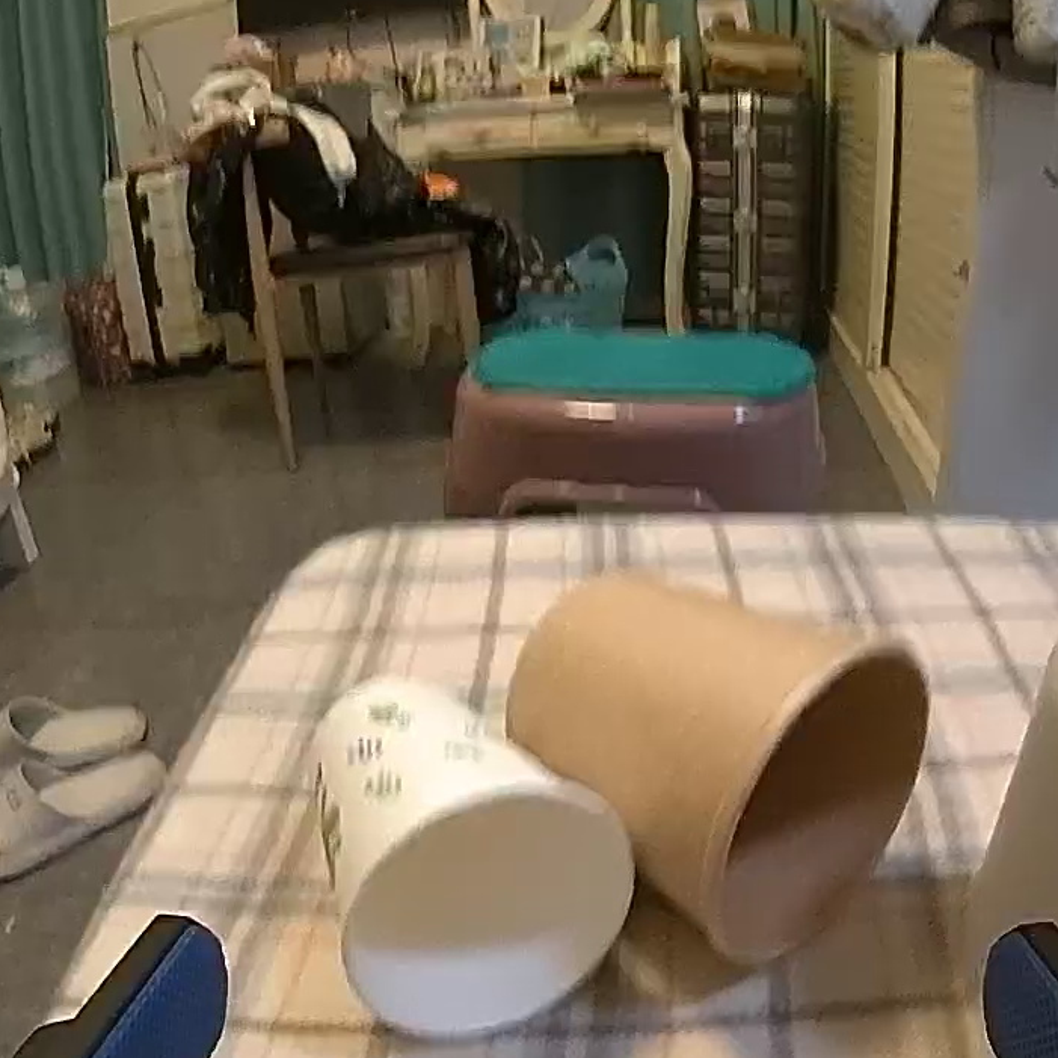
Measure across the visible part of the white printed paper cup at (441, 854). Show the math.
True size ≈ 6.7 cm
Edges: (331, 874), (622, 824)
Size in pixels = sqrt((622 - 331)^2 + (874 - 824)^2) = 295 px
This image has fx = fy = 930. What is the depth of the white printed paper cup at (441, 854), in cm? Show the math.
Distance from the camera = focal length * true size / size in pixels = 930 * 6.7 / 295 = 21.1 cm
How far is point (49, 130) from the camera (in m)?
2.416
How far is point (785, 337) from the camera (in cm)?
227.6
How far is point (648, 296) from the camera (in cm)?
239.0
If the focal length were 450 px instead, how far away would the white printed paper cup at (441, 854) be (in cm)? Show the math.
Distance from the camera = focal length * true size / size in pixels = 450 * 6.7 / 295 = 10.2 cm
